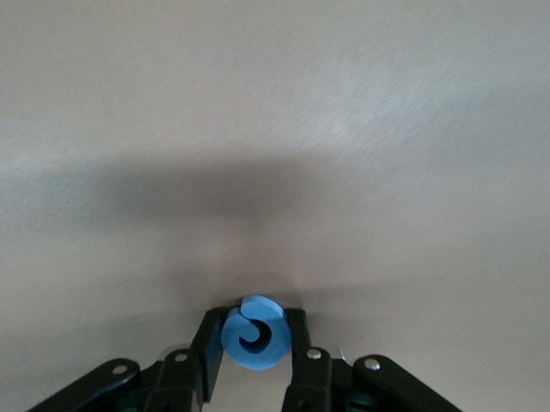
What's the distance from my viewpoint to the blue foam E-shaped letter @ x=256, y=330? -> 146 millimeters
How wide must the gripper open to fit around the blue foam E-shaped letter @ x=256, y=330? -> 31 millimeters
